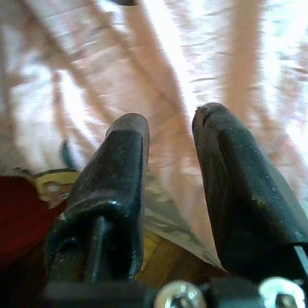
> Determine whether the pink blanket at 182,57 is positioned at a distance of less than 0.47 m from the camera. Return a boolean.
true
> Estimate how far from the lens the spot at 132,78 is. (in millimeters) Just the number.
213
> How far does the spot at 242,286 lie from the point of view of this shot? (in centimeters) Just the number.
5.2
